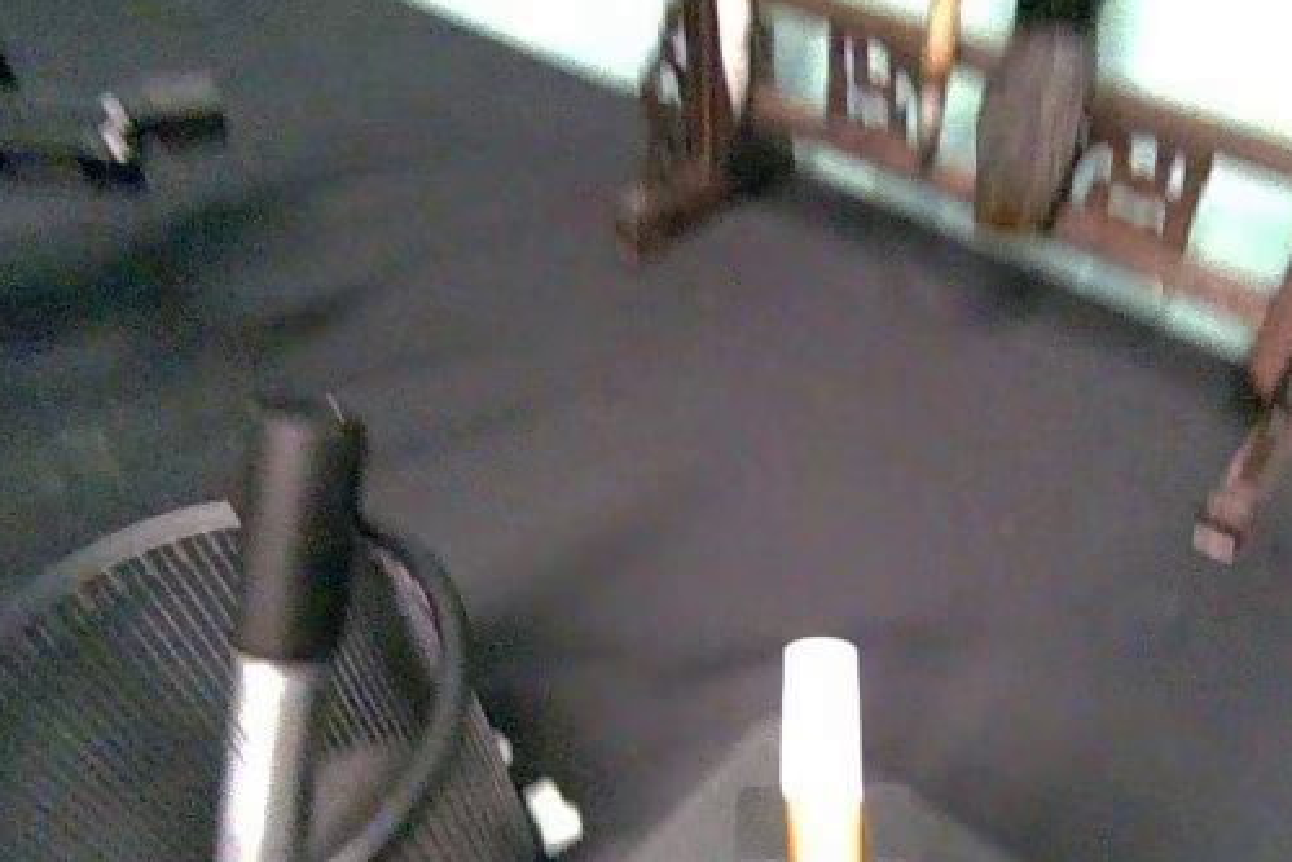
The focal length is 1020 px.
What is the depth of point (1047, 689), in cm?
28.0
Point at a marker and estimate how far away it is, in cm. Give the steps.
Pixel: (819, 775)
Endpoints: (786, 830), (863, 829)
Span in pixels = √((863 − 786)² + (830 − 829)²) = 77 px
Physical span ≈ 1.1 cm
Distance from the camera = focal length × physical span / span in pixels = 1020 × 1.1 / 77 = 14.6 cm
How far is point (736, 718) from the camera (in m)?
0.272
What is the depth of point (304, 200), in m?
0.449
